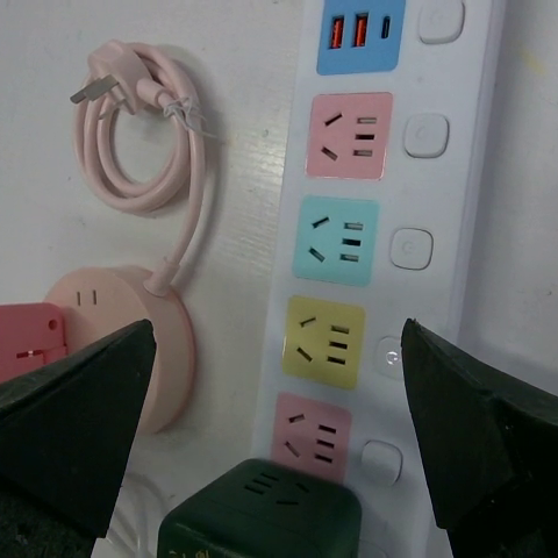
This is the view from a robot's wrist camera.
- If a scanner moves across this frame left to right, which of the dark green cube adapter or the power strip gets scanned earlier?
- The dark green cube adapter.
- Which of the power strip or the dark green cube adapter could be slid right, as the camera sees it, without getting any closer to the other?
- The power strip.
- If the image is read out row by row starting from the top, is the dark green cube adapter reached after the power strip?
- Yes.
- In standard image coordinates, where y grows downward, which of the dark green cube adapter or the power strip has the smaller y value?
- The power strip.
